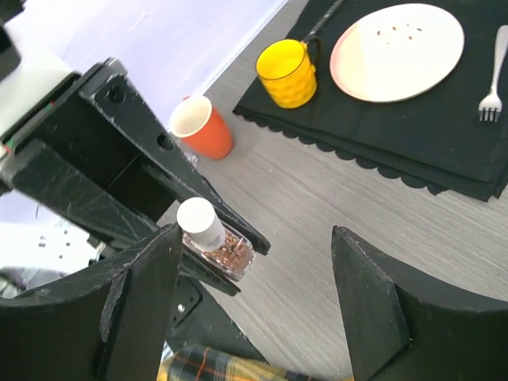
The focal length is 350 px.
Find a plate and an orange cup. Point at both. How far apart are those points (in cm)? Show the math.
Plate: pixel (400, 50), depth ≈ 58.1 cm
Orange cup: pixel (195, 122), depth ≈ 60.6 cm
Difference in the image plane ≈ 36.8 cm
Depth difference = 60.6 - 58.1 = 2.5 cm
Total distance = √(difference in the image plane² + depth difference²) = √(36.8² + 2.5²) = 36.9 cm
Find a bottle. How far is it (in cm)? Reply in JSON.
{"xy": [211, 238], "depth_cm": 15.2}
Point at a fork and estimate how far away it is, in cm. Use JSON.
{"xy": [489, 109], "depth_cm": 47.9}
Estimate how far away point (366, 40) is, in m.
0.616
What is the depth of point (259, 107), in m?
0.656
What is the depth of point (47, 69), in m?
0.163
